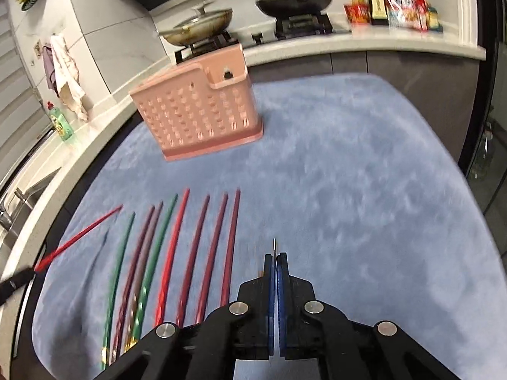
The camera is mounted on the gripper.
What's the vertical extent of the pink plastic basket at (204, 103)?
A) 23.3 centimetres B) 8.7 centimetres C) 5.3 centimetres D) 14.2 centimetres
D)
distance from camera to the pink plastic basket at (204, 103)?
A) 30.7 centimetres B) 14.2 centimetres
A)
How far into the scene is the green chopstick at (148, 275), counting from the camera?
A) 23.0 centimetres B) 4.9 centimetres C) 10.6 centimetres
A)
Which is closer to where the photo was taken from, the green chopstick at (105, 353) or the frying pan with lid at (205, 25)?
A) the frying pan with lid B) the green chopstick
B)
